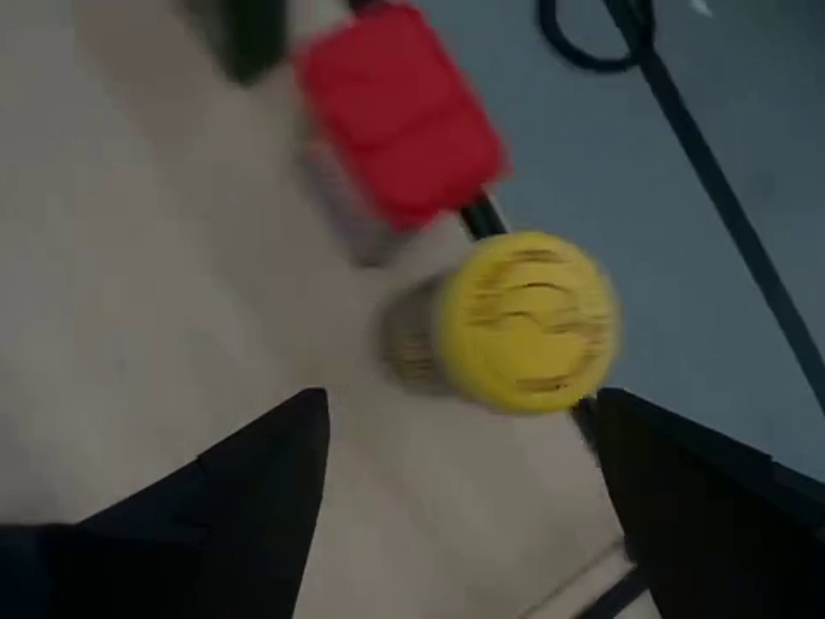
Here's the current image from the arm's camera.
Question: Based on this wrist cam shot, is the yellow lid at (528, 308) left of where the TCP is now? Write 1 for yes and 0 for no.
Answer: 0

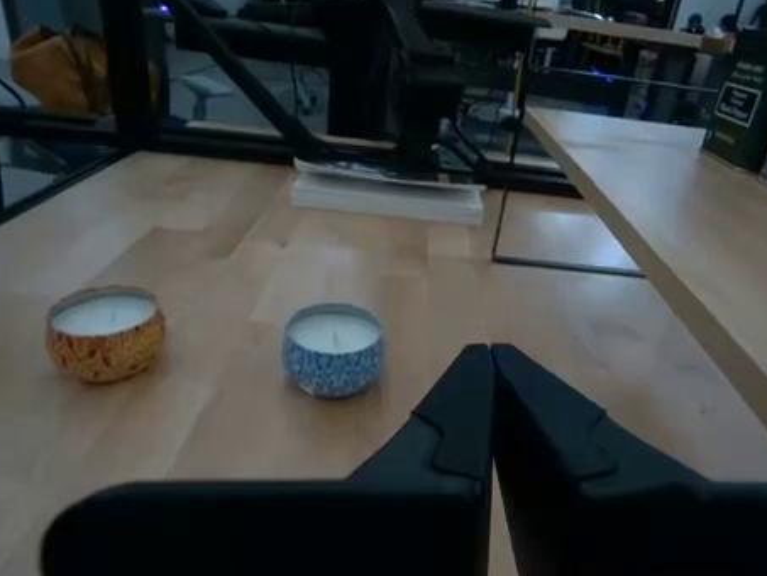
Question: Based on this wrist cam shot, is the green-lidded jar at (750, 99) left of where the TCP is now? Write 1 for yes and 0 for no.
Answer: 0

